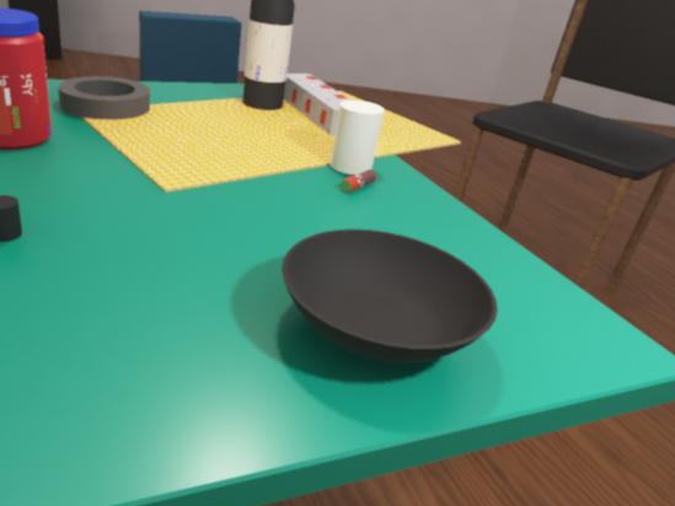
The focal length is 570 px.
- If I'm looking through this camera, how far away is the box at (314, 100)?
- 78.2 centimeters
- I want to know how far the bowl at (387, 295) is from the camera.
- 43.2 centimeters
- depth of the bottle at (271, 26)
- 75.4 centimeters
- How far from the camera would you say pixel (310, 260) is?
- 41.6 centimeters
- How far back from the lens is pixel (444, 186)?
- 236.6 centimeters
